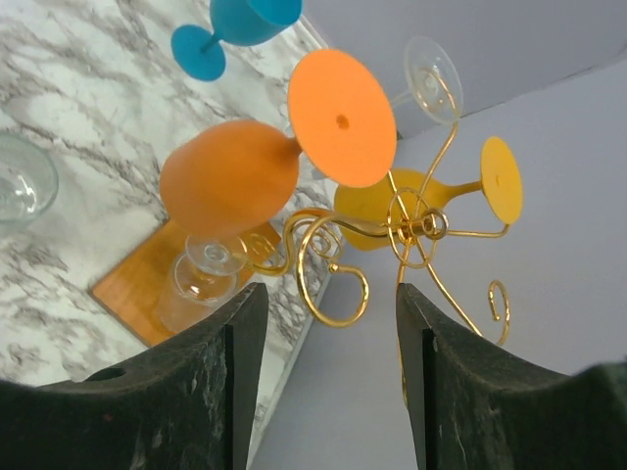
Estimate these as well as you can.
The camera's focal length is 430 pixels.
Need to know the nearer one: the spot at pixel (168, 200) or the spot at pixel (92, 41). Answer in a sentence.
The nearer one is the spot at pixel (168, 200).
The spot at pixel (442, 319) is how far from the camera? Round it. Tell me briefly.
Looks like 10 centimetres.
The spot at pixel (525, 200): less than 130 centimetres from camera? (yes/no)
Yes
Which is closer to the camera if you compare the spot at pixel (80, 23) and the spot at pixel (451, 432)? Answer in a sentence.
Pretty sure it's the spot at pixel (451, 432).
